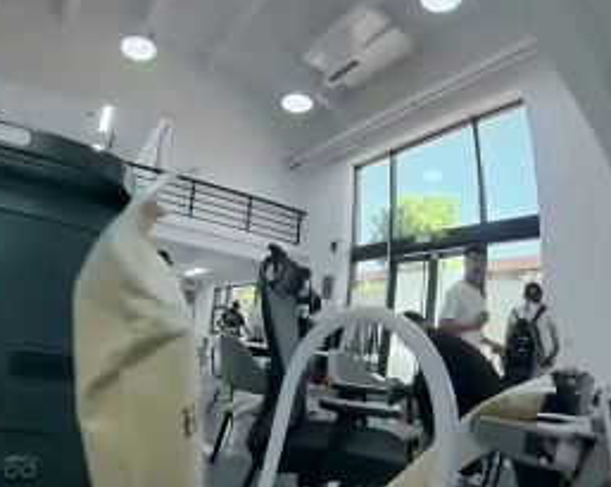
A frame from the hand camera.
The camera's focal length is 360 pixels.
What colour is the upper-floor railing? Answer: The railing is black.
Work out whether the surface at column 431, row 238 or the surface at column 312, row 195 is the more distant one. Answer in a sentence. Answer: Of the surface at column 431, row 238 and the surface at column 312, row 195, the camera is farther from the surface at column 312, row 195.
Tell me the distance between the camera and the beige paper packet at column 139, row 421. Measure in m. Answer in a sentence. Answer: Measured from the camera, the beige paper packet at column 139, row 421 is 0.06m away.
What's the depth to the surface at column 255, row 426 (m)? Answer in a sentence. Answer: From the viewpoint of this photo, the surface at column 255, row 426 is 1.18m away.
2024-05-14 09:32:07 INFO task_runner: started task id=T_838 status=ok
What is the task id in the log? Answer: T_838
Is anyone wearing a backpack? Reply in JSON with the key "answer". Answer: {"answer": "yes"}
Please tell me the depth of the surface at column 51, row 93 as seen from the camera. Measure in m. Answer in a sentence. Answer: The image puts the surface at column 51, row 93 at a depth of 4.47m.
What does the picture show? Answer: A bright, high-ceilinged room with chairs, desks and several people near tall windows, seen past beige paper-like packets and a curved white bar up close.
